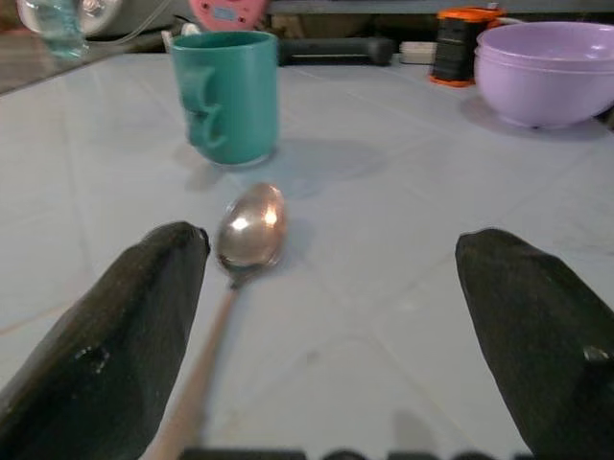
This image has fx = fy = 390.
line length the surface at (x=390, y=219) to the surface at (x=247, y=377) - 138 millimeters
the surface at (x=359, y=262) distance from lens - 215 millimeters
straight-line distance the surface at (x=359, y=262) to the surface at (x=404, y=436) - 96 millimeters
the surface at (x=390, y=219) camera depth - 250 millimeters
nearest pick (the surface at (x=326, y=440), the surface at (x=78, y=329)) - The surface at (x=78, y=329)
the surface at (x=404, y=436) depth from viewpoint - 137 millimeters
